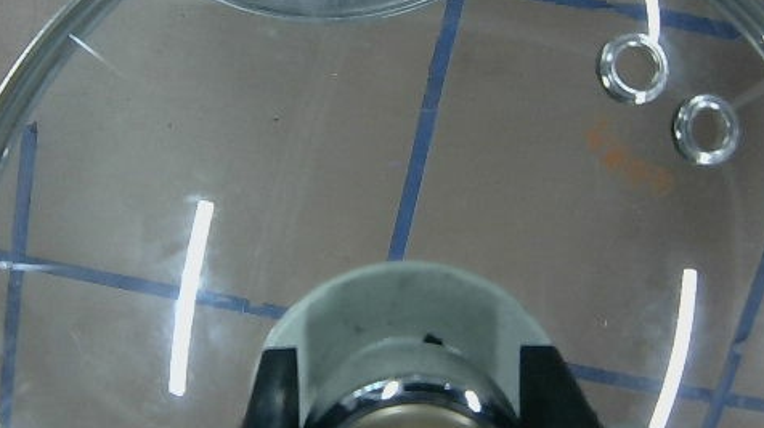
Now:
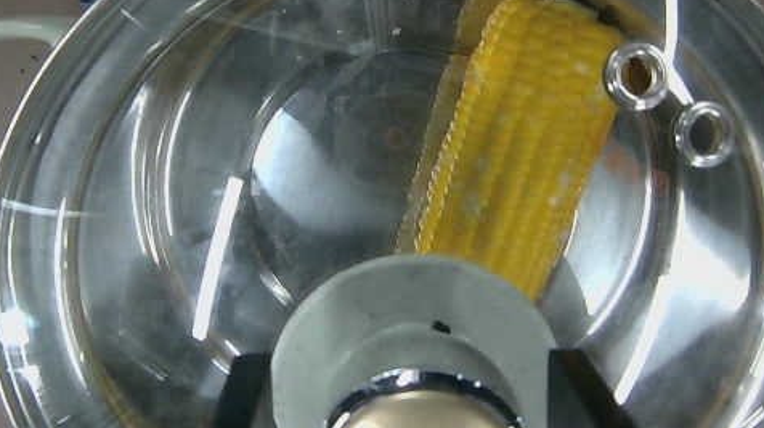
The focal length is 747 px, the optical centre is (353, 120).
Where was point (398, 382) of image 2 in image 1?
moved
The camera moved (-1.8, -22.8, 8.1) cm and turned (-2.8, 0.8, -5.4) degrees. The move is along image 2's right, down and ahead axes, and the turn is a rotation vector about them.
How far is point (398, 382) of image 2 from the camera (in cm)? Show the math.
Same point in image 1: it moved, so can't triangulate
Depth ≈ 14.9 cm
